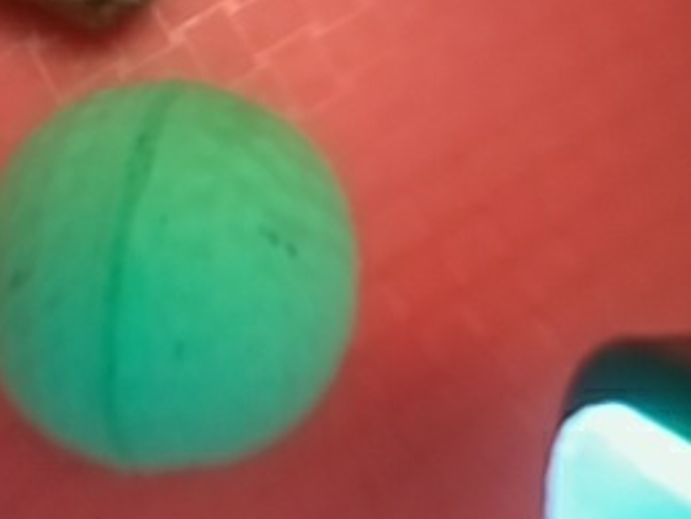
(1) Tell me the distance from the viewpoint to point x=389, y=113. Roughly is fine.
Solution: 12 centimetres
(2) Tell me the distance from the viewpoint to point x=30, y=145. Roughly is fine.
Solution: 8 centimetres
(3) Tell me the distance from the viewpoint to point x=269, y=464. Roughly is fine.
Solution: 12 centimetres
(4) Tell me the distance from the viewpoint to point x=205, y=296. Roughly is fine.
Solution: 8 centimetres
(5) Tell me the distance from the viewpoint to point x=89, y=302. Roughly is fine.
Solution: 7 centimetres
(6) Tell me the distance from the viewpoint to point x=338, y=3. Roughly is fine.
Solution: 11 centimetres
